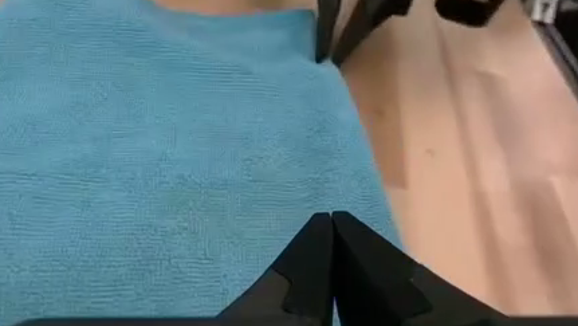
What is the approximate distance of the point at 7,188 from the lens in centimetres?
17.2

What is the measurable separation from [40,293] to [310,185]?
0.380 feet

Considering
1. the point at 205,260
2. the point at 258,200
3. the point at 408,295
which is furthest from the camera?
the point at 258,200

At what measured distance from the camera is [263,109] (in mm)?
235

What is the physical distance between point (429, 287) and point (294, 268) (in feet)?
0.072

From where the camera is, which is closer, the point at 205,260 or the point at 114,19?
the point at 205,260

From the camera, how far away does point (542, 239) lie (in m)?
0.218

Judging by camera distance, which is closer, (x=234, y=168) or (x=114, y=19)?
(x=234, y=168)

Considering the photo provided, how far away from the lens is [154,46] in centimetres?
24.4

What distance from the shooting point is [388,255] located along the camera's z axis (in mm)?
79

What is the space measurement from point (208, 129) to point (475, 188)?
145 mm

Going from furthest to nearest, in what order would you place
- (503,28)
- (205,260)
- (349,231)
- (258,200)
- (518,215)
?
(503,28) > (518,215) > (258,200) > (205,260) > (349,231)

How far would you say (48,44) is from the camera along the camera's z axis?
225mm

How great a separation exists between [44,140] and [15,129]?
0.014 metres

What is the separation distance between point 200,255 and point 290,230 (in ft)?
0.130

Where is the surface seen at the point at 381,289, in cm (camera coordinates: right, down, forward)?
(1.4, 1.9, 6.7)

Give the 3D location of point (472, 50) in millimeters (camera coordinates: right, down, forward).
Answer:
(148, -91, 347)

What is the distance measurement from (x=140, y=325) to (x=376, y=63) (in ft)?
0.958

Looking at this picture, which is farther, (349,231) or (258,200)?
(258,200)

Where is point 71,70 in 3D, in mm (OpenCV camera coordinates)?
(-111, -47, 220)

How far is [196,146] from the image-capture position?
0.207 metres

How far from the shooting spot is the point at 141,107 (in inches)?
8.49

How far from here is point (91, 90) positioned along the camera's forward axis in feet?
0.707
